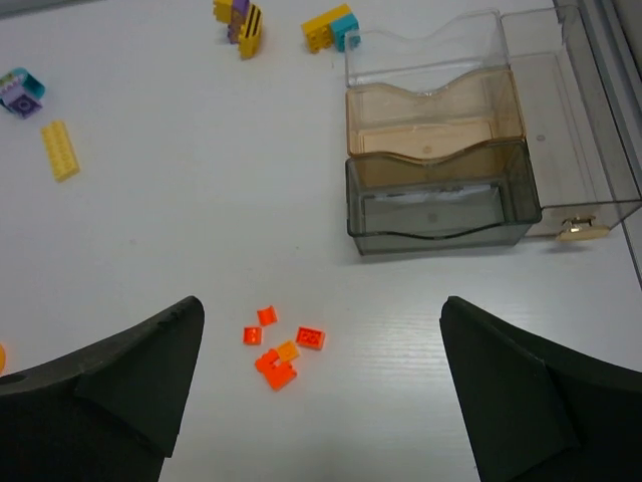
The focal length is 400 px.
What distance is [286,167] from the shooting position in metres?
0.455

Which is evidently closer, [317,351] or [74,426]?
[74,426]

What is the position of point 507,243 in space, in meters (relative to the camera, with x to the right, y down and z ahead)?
(0.171, 0.000, 0.372)

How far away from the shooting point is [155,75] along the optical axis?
1.805ft

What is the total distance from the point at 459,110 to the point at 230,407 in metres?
0.382

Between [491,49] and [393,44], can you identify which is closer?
[491,49]

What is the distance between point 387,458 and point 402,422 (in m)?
0.032

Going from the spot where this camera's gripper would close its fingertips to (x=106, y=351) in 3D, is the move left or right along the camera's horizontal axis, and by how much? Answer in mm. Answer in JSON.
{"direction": "left", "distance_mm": 49}

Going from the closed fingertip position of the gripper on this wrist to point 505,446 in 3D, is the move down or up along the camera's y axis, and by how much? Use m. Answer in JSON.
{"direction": "down", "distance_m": 0.027}

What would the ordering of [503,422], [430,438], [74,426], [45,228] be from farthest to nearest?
[45,228], [430,438], [503,422], [74,426]

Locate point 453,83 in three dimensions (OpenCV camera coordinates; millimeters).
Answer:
(126, -158, 387)

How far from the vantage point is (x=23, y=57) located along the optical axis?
24.58 inches

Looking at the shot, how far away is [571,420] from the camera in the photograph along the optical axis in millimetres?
71

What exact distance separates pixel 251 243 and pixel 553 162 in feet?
1.064

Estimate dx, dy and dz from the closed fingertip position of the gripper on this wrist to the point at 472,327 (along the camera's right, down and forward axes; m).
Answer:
(0.046, 0.002, -0.032)

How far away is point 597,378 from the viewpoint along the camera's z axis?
71 millimetres

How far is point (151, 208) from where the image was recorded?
1.545 ft

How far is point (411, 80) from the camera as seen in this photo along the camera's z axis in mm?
466

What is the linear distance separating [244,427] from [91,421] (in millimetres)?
319

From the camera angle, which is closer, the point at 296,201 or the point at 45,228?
the point at 296,201

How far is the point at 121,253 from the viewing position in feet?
1.497

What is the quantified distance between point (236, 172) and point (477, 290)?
0.296 m

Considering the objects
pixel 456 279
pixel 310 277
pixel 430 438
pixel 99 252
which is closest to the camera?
pixel 430 438

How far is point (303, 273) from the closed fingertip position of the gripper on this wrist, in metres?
0.259

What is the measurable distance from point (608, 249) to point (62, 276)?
1.903 ft

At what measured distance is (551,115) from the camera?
41.6 cm

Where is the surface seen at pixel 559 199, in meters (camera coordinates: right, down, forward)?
(0.227, -0.043, 0.381)
